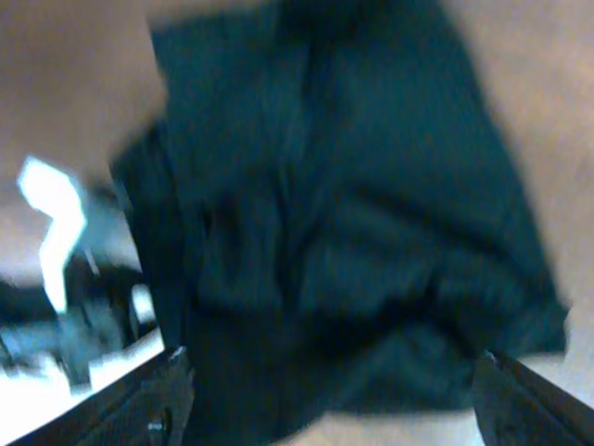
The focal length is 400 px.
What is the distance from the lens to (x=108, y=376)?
381mm

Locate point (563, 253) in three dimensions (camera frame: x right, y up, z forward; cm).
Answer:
(18.2, -2.1, 25.8)

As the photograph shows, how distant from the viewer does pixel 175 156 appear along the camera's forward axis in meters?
0.36

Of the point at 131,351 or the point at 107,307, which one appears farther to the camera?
the point at 131,351

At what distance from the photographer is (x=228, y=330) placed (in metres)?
0.33

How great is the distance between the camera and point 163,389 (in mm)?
84

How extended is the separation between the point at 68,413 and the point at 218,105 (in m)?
0.31

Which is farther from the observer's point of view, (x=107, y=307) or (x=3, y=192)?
(x=3, y=192)

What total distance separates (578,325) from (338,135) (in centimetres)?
21.6

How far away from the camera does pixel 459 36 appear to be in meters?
0.29

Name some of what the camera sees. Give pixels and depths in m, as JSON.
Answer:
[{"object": "shorts", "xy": [335, 212], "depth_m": 0.313}]

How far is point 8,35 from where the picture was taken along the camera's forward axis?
1.505ft

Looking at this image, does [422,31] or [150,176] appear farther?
[150,176]

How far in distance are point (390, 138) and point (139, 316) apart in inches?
9.07

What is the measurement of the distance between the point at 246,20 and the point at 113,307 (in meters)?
0.25

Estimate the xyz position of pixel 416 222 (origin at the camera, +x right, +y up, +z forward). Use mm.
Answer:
(89, 0, 293)

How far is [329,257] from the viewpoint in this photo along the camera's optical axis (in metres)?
0.31

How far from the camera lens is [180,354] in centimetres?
9.3
